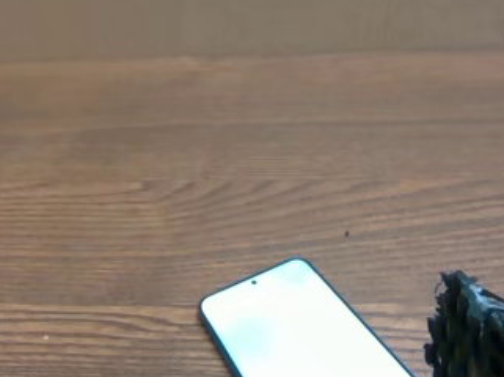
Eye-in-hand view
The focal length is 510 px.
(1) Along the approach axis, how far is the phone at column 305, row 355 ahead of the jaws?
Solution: about 11.2 centimeters
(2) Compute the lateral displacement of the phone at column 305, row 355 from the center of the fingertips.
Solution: 5.4 centimeters to the right
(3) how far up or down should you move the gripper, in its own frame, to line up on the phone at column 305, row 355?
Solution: 15.0 centimeters down
